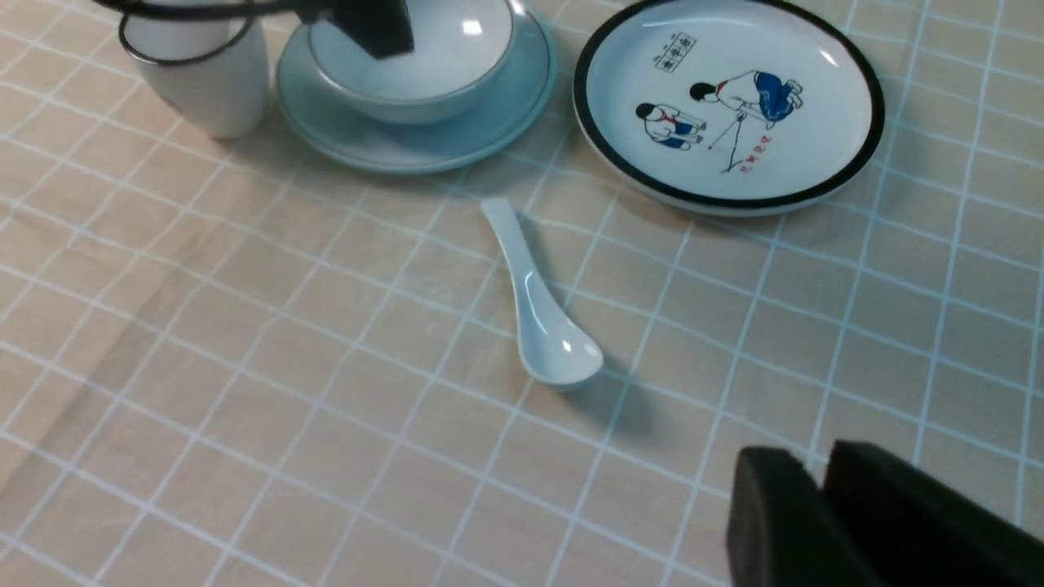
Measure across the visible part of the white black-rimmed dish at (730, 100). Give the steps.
Real size ~ 19.1 cm
Edges: (575, 108), (883, 108)
Size in the image = 883 - 575 = 308 px
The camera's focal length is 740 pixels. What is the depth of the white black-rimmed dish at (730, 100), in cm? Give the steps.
Depth = focal length * real size / size in the image = 740 * 19.1 / 308 = 45.9 cm
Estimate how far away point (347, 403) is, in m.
0.391
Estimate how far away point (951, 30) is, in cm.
52.9
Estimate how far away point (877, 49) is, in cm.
52.0
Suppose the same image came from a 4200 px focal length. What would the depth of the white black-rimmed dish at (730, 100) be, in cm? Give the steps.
Depth = focal length * real size / size in the image = 4200 * 19.1 / 308 = 260.5 cm
